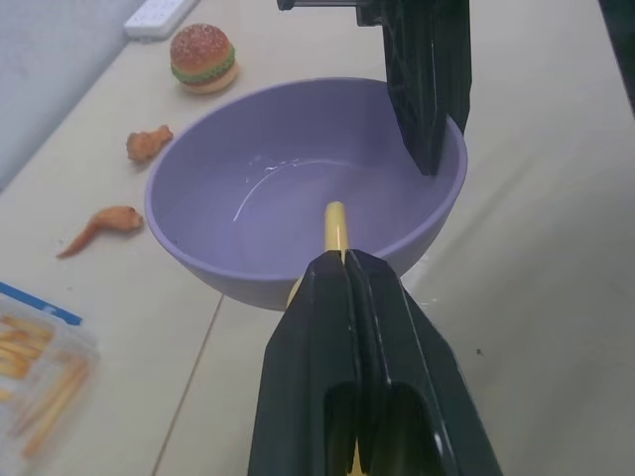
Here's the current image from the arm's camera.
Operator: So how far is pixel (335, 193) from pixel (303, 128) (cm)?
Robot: Roughly 4 cm.
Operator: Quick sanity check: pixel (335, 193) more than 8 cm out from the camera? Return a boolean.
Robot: True
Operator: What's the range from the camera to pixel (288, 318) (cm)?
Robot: Looks like 7 cm.
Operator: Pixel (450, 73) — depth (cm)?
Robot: I'd estimate 14 cm.
